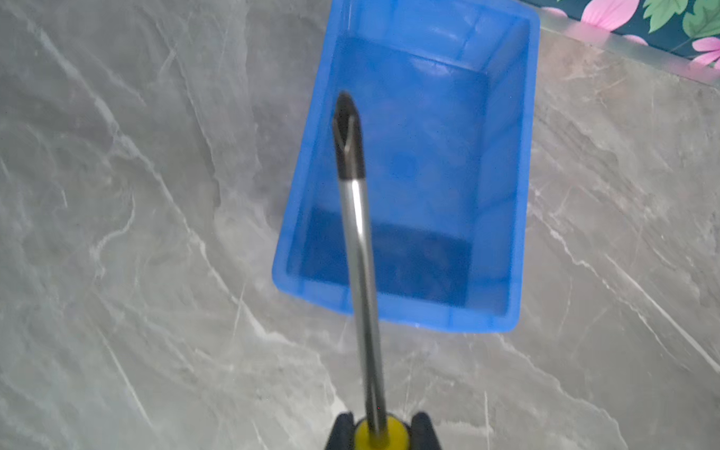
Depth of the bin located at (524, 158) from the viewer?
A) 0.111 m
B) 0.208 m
B
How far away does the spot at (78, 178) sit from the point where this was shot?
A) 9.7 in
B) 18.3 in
A
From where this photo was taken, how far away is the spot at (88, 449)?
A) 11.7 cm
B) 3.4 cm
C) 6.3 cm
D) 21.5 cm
D
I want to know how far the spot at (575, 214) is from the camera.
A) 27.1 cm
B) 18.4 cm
A
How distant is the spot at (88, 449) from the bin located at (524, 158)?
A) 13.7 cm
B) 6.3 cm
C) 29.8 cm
C
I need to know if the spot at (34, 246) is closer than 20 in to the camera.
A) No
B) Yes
B
